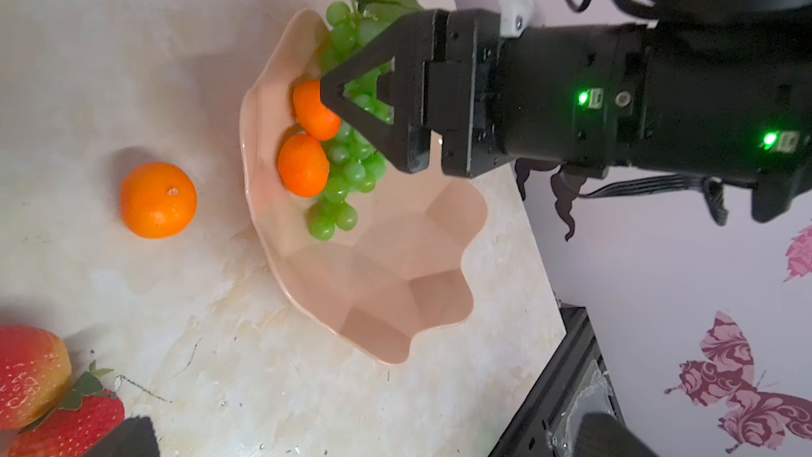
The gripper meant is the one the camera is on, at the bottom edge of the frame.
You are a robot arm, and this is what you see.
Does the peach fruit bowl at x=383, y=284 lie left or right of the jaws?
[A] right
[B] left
[A] right
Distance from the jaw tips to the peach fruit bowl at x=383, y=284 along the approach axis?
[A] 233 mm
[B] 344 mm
[A] 233 mm
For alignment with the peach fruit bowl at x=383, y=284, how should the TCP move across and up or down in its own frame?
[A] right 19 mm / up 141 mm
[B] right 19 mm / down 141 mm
[B] right 19 mm / down 141 mm
